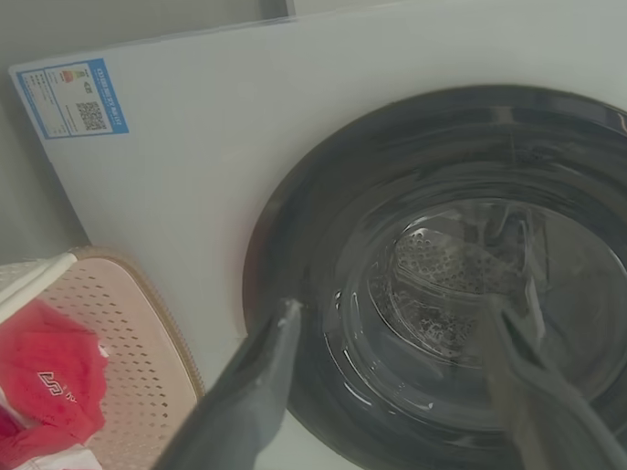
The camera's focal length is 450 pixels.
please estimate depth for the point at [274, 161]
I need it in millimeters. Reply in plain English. The distance from the camera to the point at [274, 161] is 438 millimeters.
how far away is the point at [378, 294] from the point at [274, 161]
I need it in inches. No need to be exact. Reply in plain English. Straight-line distance, the point at [274, 161] to the point at [378, 294]: 7 inches.
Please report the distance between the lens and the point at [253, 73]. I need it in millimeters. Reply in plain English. The point at [253, 73] has a depth from the camera of 412 millimeters.
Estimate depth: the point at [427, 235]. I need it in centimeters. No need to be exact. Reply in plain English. The distance from the camera to the point at [427, 235] is 47 centimeters.
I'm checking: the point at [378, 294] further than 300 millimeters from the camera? yes
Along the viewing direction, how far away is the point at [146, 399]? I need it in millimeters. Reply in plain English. The distance between the lens and the point at [146, 399] is 563 millimeters.
